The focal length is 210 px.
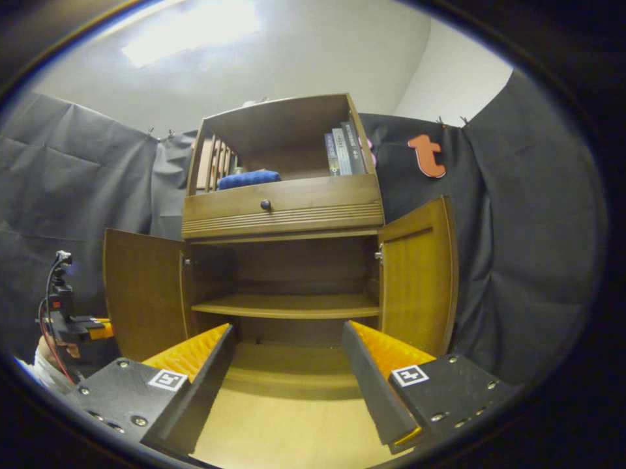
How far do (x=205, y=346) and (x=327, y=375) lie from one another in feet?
2.134

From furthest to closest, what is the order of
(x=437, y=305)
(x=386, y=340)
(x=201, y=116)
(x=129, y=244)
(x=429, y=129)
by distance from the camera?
(x=201, y=116) > (x=429, y=129) > (x=129, y=244) > (x=437, y=305) > (x=386, y=340)

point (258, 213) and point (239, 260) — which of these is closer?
point (258, 213)

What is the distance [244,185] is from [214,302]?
429mm

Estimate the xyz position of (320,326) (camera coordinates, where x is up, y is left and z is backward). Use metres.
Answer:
(-0.453, -0.043, -0.838)

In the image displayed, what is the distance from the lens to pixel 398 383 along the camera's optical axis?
62 millimetres

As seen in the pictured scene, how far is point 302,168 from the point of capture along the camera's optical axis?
95.0 cm

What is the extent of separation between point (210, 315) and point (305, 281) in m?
0.411

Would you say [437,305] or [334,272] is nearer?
[437,305]

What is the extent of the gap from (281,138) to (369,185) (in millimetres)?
608

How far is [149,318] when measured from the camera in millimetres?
331

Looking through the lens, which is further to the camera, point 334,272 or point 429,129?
point 429,129

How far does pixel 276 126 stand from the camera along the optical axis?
80.1cm

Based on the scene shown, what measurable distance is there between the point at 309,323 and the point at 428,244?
74.5 cm

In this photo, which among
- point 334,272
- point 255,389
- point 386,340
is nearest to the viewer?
point 386,340

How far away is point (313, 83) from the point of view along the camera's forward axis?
177.3 cm

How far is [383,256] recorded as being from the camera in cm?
45.7

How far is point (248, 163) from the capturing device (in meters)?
0.975

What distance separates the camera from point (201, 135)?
64.1 cm

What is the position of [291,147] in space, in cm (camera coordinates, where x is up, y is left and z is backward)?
(49.8, 9.8, -96.8)

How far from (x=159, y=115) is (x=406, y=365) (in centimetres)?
236.6

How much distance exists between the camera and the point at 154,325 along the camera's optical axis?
0.342 meters

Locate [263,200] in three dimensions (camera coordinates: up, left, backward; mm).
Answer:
(97, 122, -501)
